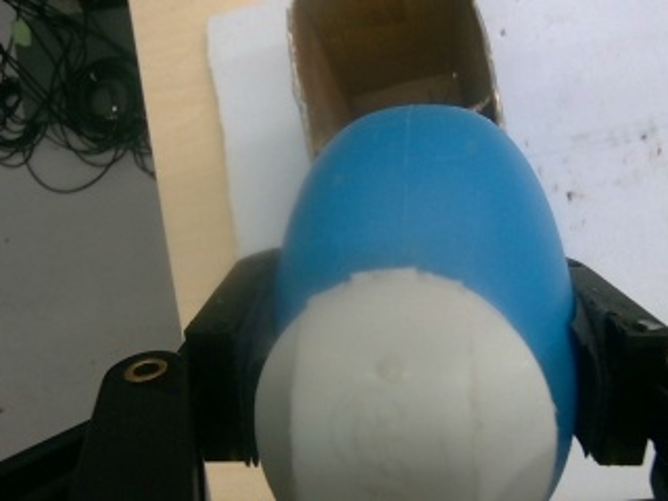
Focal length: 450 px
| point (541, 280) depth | 7.7 centimeters. |
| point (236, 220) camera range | 45.2 centimeters. |
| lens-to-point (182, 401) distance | 6.4 centimeters. |
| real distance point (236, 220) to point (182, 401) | 39.8 centimeters. |
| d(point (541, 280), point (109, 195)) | 134.1 centimeters. |
